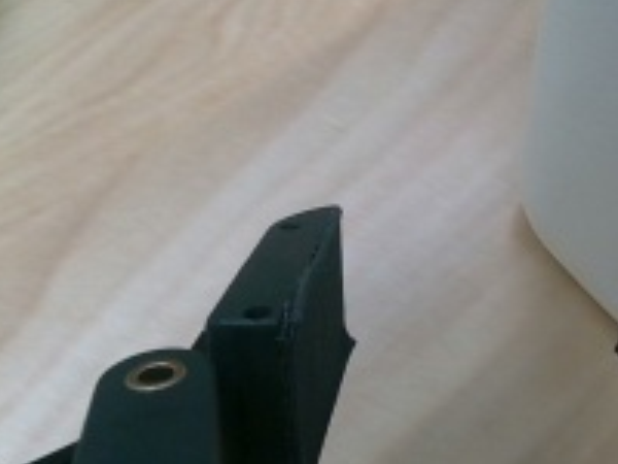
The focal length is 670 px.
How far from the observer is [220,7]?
0.198 meters

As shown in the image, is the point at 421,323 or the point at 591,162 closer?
the point at 591,162

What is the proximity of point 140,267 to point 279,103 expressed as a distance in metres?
0.054

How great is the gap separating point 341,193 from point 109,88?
70 millimetres

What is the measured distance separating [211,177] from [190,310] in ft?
0.113

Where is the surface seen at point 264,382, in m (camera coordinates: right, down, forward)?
(-0.005, 0.017, 0.076)

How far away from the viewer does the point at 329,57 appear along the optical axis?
0.598ft

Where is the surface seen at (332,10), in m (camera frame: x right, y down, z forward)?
(0.007, -0.062, 0.192)

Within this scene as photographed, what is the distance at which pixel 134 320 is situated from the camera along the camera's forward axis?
0.493 ft

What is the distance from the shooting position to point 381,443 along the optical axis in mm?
128

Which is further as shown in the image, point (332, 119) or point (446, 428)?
point (332, 119)

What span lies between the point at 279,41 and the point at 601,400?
0.124 m

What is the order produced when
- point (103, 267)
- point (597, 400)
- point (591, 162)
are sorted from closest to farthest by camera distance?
point (591, 162), point (597, 400), point (103, 267)

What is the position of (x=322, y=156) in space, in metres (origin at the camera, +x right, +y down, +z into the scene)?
(0.004, -0.018, 0.166)

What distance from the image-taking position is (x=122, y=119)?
0.592 feet

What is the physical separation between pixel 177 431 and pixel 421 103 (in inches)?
4.91

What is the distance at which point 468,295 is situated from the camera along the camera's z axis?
141mm

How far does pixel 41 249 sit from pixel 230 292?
3.70 inches

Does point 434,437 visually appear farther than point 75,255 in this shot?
No

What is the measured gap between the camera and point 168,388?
0.234 feet

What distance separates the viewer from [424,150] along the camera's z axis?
0.534ft

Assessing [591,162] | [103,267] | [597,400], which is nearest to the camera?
[591,162]

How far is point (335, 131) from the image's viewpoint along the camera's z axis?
0.169 meters
